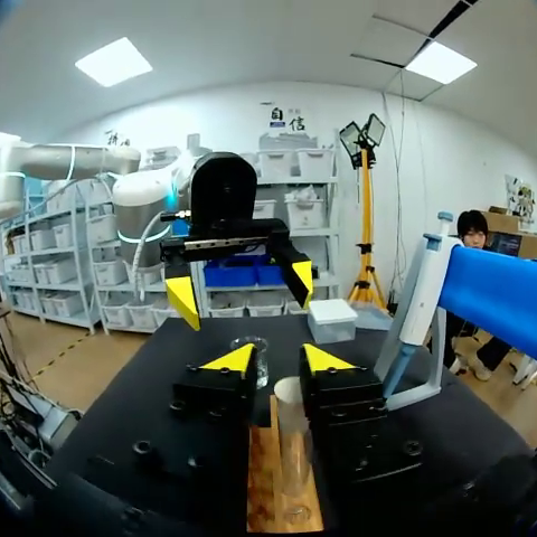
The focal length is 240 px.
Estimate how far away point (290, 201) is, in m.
1.761
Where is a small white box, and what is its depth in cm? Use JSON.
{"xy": [305, 215], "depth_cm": 180.3}
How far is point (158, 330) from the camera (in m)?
0.606
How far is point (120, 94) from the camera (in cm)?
165.4
